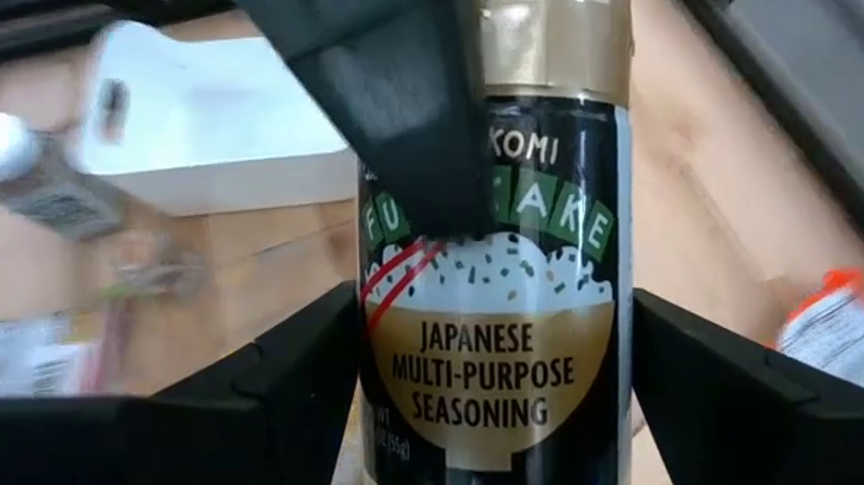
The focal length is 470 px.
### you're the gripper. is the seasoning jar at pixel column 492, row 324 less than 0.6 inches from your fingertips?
Nope.

